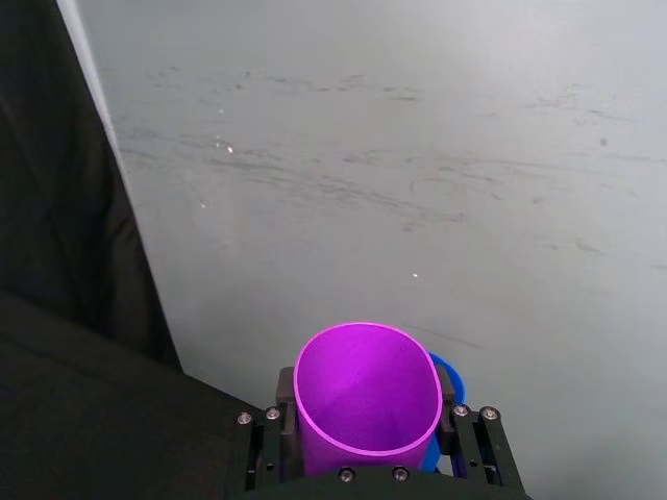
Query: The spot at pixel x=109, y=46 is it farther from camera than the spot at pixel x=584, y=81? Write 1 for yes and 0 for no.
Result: 1
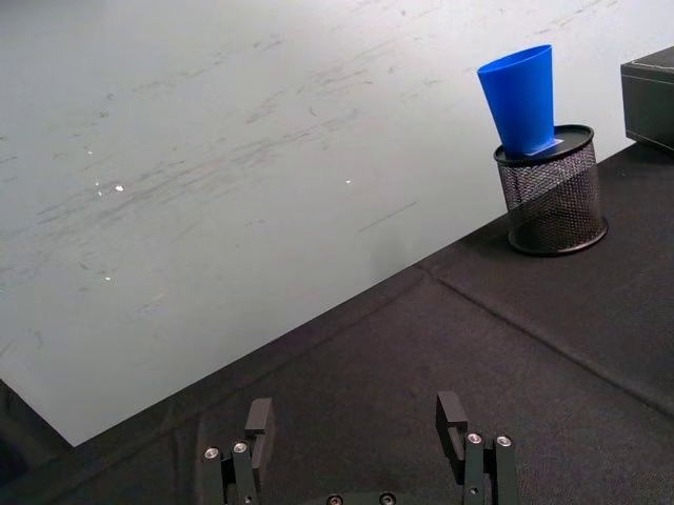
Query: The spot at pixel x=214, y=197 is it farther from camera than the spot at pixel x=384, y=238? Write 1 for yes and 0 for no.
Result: 0
